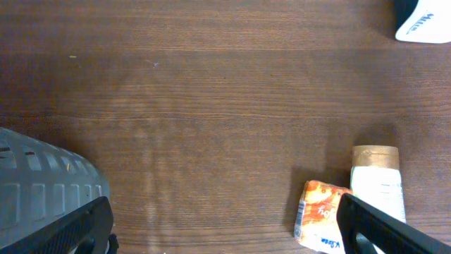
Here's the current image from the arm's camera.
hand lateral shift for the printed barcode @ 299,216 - right by 9.0 cm
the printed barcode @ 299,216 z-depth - 27.8 cm
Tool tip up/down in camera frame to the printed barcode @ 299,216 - down
